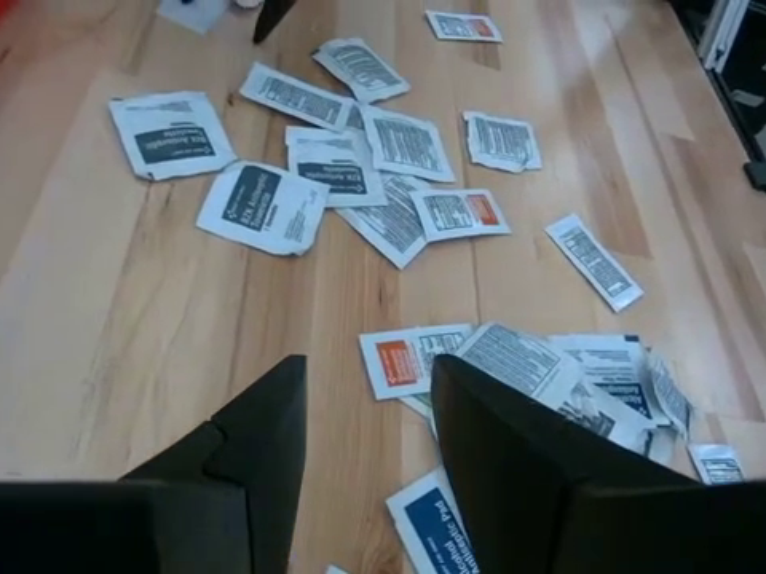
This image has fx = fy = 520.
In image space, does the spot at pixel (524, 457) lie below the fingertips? yes
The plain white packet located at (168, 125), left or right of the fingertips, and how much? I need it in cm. left by 9.4
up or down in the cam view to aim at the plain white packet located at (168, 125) up
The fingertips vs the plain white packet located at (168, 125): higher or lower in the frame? lower
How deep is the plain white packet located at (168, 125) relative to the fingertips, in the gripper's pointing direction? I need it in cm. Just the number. 18.8
